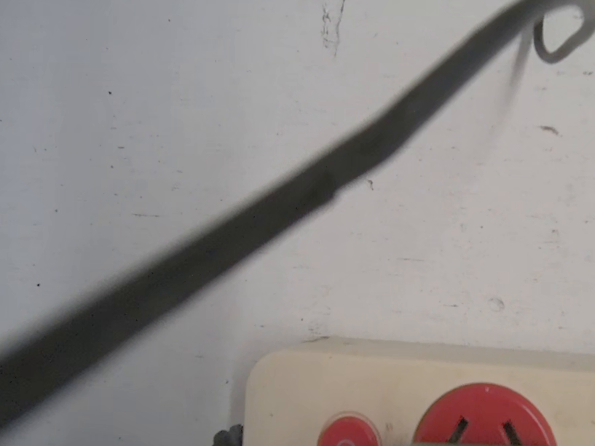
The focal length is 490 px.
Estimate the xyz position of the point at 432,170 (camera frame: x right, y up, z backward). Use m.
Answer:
(0.043, 0.015, -0.147)

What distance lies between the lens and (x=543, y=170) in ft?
0.43

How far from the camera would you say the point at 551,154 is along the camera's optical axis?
13.2 centimetres

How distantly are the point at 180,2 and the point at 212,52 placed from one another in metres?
0.02

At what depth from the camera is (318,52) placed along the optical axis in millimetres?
165

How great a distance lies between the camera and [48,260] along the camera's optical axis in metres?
0.21

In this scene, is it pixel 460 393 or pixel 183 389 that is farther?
pixel 183 389

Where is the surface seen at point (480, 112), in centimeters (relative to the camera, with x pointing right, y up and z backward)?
(5.6, 3.2, -14.1)

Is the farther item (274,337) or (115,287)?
(115,287)

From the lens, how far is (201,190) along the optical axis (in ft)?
0.59

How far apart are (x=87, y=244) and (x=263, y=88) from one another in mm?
84

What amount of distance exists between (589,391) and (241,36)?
0.15 metres

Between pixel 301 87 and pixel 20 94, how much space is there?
0.366 feet

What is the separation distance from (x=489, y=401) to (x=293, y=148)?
9.7 cm

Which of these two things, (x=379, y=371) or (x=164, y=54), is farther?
(x=164, y=54)

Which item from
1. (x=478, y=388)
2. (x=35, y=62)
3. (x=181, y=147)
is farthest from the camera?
(x=35, y=62)

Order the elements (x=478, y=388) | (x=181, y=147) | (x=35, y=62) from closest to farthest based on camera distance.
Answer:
(x=478, y=388)
(x=181, y=147)
(x=35, y=62)

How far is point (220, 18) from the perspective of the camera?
0.595 ft

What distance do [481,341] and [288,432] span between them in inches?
2.34

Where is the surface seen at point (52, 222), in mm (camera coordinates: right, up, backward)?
(-85, -1, -208)

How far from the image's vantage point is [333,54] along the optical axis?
0.16 m

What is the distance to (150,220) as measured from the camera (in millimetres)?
190

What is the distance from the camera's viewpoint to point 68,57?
207 mm
